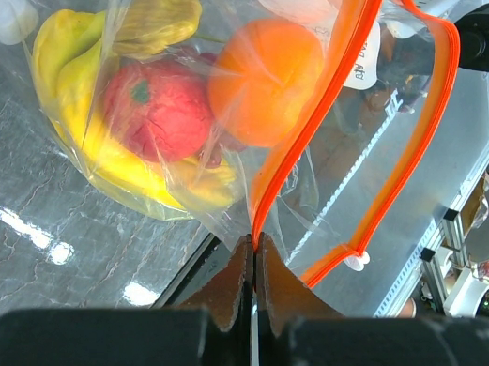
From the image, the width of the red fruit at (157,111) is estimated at 6.1 cm.
